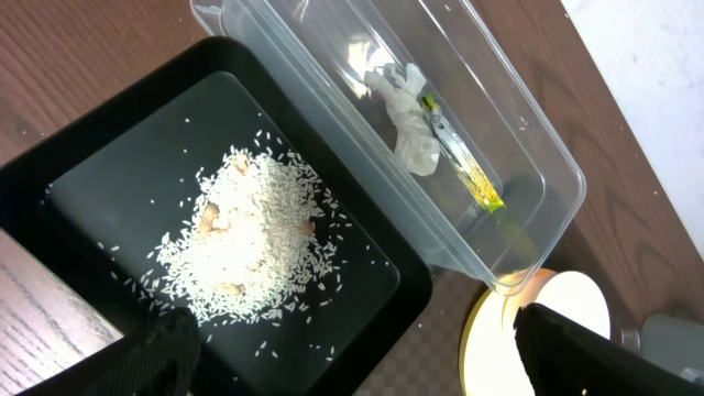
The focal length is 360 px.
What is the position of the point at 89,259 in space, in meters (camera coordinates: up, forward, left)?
(-0.042, 0.248, 0.186)

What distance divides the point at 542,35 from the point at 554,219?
0.902ft

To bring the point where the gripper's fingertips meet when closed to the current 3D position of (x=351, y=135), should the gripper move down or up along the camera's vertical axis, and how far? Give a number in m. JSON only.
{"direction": "up", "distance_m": 0.076}

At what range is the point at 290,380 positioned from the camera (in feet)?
0.973

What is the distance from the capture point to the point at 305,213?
0.308 meters

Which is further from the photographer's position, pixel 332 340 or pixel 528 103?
pixel 332 340

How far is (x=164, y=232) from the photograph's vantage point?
26.6 centimetres

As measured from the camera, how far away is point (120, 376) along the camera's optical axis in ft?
0.213

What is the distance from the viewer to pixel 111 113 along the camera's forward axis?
23.6 cm

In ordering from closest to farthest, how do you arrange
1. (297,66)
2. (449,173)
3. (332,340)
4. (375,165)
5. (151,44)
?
(297,66), (375,165), (151,44), (332,340), (449,173)

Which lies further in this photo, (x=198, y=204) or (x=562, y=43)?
(x=562, y=43)

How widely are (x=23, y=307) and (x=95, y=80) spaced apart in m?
0.161

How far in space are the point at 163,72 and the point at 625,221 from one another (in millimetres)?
566

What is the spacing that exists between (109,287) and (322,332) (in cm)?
16.6

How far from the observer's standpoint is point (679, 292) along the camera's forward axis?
1.712ft

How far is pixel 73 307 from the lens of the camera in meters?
0.242

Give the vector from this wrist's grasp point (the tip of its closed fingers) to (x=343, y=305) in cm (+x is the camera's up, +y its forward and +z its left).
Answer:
(-6.1, 22.3, 0.9)

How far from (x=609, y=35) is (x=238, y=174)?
48.2 cm

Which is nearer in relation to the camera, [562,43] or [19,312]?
[19,312]

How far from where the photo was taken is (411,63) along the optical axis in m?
0.344

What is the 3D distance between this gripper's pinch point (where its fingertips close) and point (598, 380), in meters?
0.055

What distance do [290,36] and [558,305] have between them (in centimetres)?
34.8

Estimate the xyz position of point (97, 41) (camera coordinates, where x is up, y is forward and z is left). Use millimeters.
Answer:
(115, 257, 187)

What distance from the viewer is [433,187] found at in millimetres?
347

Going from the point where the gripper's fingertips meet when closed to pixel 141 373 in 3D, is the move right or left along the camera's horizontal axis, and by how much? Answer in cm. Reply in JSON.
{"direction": "left", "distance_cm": 4.2}

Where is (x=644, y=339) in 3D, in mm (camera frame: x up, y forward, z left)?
(-188, 474, -388)

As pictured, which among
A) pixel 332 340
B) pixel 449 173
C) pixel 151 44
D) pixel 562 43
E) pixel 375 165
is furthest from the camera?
pixel 562 43
